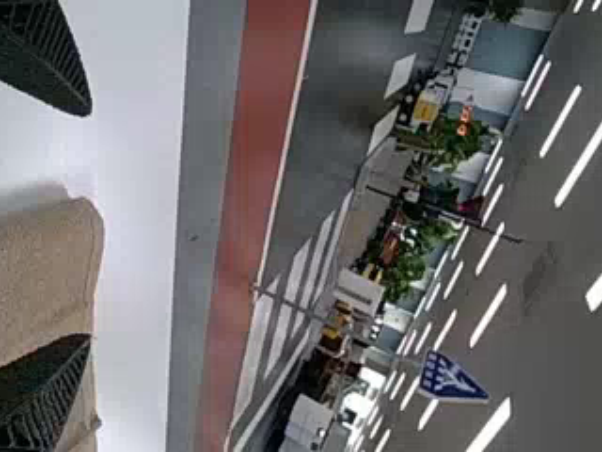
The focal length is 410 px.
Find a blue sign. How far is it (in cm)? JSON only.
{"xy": [448, 385], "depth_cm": 301.5}
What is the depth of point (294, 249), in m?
4.68
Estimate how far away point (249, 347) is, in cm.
447.5
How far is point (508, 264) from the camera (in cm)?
660.2
